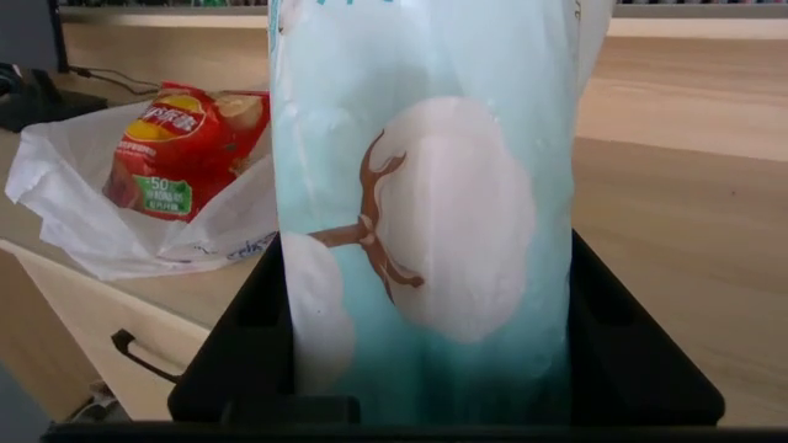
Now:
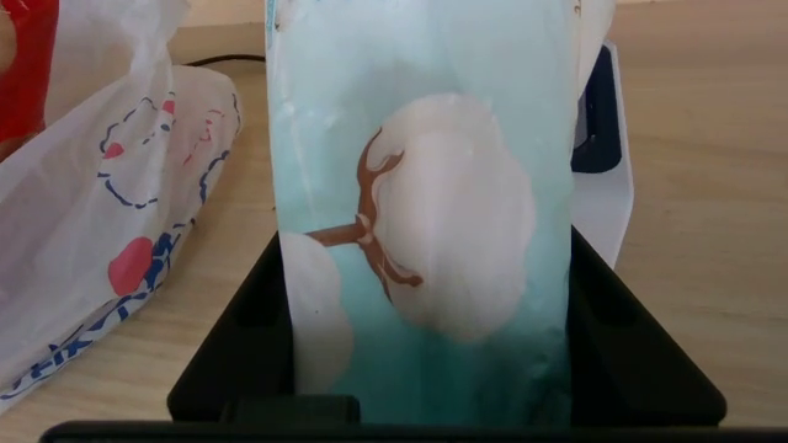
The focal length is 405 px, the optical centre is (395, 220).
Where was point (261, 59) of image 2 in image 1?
hidden
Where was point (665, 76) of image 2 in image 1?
[606, 190]
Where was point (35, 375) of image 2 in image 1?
[239, 254]
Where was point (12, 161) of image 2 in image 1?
[255, 166]
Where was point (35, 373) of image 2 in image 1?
[240, 253]
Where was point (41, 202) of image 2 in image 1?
[260, 185]
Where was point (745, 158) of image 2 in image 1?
[621, 240]
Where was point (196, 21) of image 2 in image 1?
hidden
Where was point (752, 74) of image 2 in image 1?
[661, 199]
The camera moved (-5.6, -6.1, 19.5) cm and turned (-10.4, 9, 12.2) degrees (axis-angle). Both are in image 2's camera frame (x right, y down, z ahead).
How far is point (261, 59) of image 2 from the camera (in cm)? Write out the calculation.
Match in image 1: hidden, so can't triangulate
Depth by eye ≈ 40.0 cm
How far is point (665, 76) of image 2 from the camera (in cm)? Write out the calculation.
Match in image 1: (606, 190)
Lens distortion: small
With the camera's turn undone = (606, 190) rotated by (10.4, -9, -12.2) degrees = (519, 82)
Disparity in x = 519 − 665 = -146 px
Pixels from centre = 519 − 395 = 124 px
Depth = (focal length × move right − pixels from centre × move ahead) ÷ disparity = (405 × (-5.6) − 124 × 19.5) ÷ (-146) = (-2268 − 2418) ÷ (-146) = -4686 ÷ (-146) = 32.1 cm
